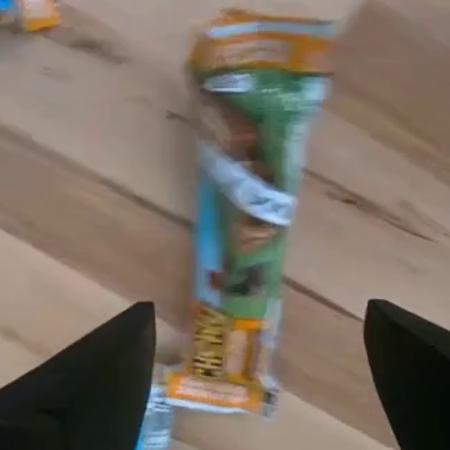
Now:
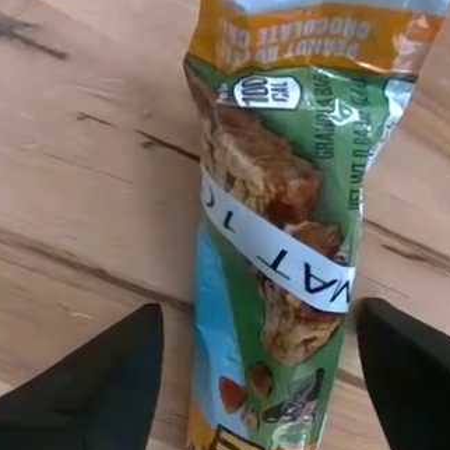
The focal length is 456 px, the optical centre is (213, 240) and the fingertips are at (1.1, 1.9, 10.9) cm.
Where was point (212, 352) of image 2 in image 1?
[201, 253]
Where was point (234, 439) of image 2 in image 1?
[210, 310]
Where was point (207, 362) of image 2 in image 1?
[197, 260]
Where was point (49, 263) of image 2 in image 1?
[110, 192]
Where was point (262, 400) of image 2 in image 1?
[229, 277]
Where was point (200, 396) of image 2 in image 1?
[193, 284]
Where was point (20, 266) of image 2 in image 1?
[94, 193]
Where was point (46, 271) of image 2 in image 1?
[108, 197]
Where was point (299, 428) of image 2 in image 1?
[257, 305]
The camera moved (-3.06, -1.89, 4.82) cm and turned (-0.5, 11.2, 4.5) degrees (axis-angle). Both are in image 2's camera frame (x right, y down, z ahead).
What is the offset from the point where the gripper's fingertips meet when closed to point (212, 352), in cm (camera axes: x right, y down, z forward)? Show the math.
Same point in image 1: (201, 253)
Lens distortion: small
Corrected for the turn = (201, 253) rotated by (0.5, -11.2, -4.5) degrees = (111, 254)
Disparity in x = 111 - 212 = -101 px
Pixels from centre = 111 - 213 = -102 px
Depth = (focal length · move right - pixels from centre · move ahead) / disparity = (456 · (-3.06) - (-102) · 4.82) / (-101) = (-1395.36 - (-491.64)) / (-101) = -903.72 / (-101) = 8.9 cm
Right of the camera = (x - centre x) · depth / focal length = (212 - 213) · 8.9 / 456 = 0.0 cm
Down from the camera = (y - centre y) · depth / focal length = (352 - 240) · 8.9 / 456 = 2.2 cm
Offset = (right, down, depth) - fingertips = (0.0, 2.2, 8.9) - (1.1, 1.9, 10.9) = (-1.1, 0.3, -2.0) cm
If I closed now, would that point be between the fingertips? yes
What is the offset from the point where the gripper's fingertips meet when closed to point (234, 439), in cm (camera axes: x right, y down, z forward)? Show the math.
Same point in image 1: (210, 310)
Lens distortion: small
Corrected for the turn = (210, 310) rotated by (0.5, -11.2, -4.5) degrees = (125, 311)
Disparity in y = 311 - 439 = -128 px
Pixels from centre = 311 - 240 = 71 px
Depth = (focal length · move down - pixels from centre · move ahead) / disparity = (456 · (-1.89) - 71 · 4.82) / (-128) = (-861.84 - 342.22) / (-128) = -1204.06 / (-128) = 9.4 cm
Right of the camera = (x - centre x) · depth / focal length = (234 - 213) · 9.4 / 456 = 0.4 cm
Down from the camera = (y - centre y) · depth / focal length = (439 - 240) · 9.4 / 456 = 4.1 cm
Offset = (right, down, depth) - fingertips = (0.4, 4.1, 9.4) - (1.1, 1.9, 10.9) = (-0.7, 2.2, -1.5) cm
If I closed now, would that point be between the fingertips? maybe
